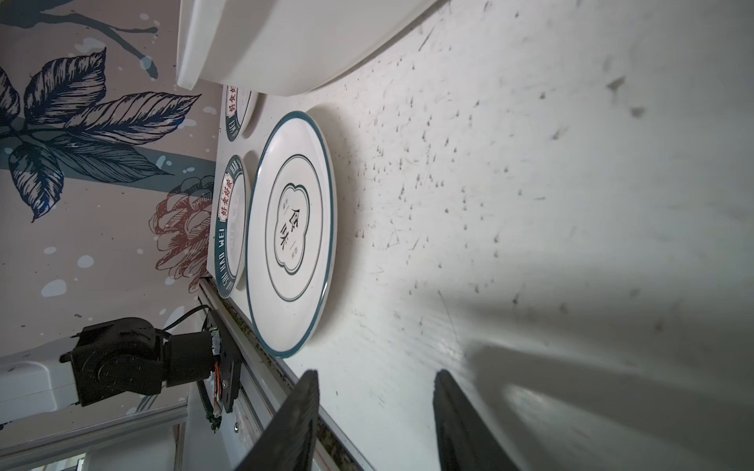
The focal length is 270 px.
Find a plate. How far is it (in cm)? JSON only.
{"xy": [291, 218], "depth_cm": 23.4}
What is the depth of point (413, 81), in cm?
13.3
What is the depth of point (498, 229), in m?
0.097
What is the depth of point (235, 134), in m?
0.393
